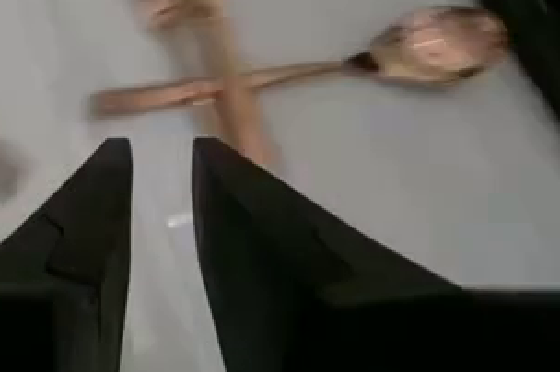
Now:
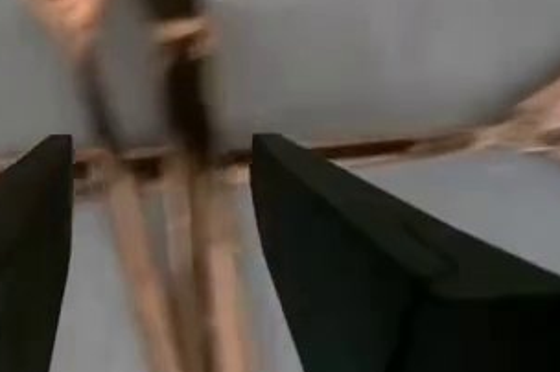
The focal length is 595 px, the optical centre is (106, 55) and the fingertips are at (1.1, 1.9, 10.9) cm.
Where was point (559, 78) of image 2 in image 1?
[374, 34]
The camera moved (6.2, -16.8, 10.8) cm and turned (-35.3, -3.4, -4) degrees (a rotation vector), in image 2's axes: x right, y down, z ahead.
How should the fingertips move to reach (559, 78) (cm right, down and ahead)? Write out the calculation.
Match in image 1: (374, 34)
Lens distortion: small
Corrected for the turn = (374, 34) rotated by (35.3, 3.4, 4) degrees = (509, -378)
Shift in y = -378 - 78 = -456 px
Pixels from centre = -378 - 55 = -433 px
Depth = (focal length * move down - pixels from centre * move ahead) / shift = (595 * (-16.8) - (-433) * 10.8) / (-456) = (-9996 - (-4676.4)) / (-456) = -5319.6 / (-456) = 11.7 cm
Right of the camera = (x - centre x) * depth / focal length = (559 - 106) * 11.7 / 595 = 8.9 cm
Down from the camera = (y - centre y) * depth / focal length = (78 - 55) * 11.7 / 595 = 0.5 cm
From the fingertips = (right, down, depth) - fingertips = (8.9, 0.5, 11.7) - (1.1, 1.9, 10.9) = (7.8, -1.4, 0.8) cm
Is that point where the fingertips would close? no
